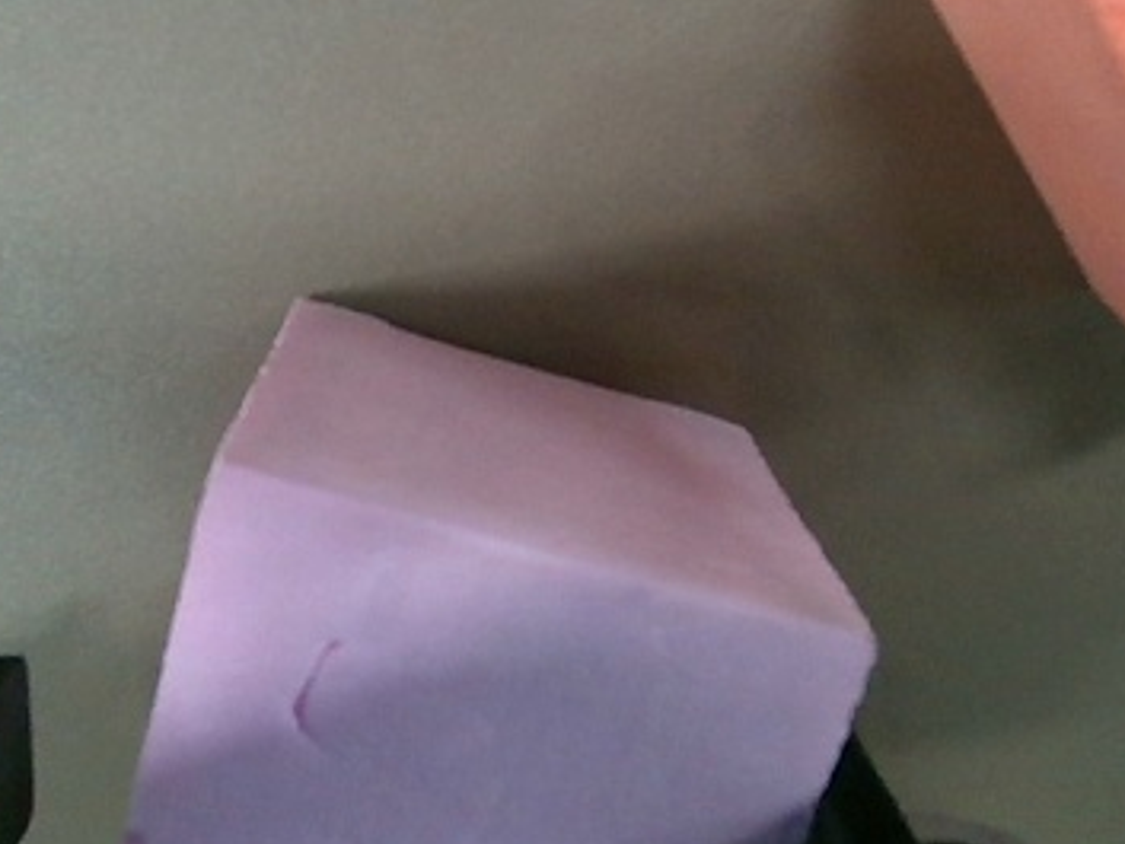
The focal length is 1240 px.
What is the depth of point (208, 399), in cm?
16.9
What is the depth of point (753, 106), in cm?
15.0
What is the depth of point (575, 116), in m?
0.152
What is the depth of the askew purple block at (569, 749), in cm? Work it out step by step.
Actual size ≈ 6.2 cm
Opposite edges: (168, 648), (807, 810)
Apparent size = sqrt((807 - 168)^2 + (810 - 648)^2) = 659 px
Depth = focal length * actual size / apparent size = 1240 * 6.2 / 659 = 11.7 cm
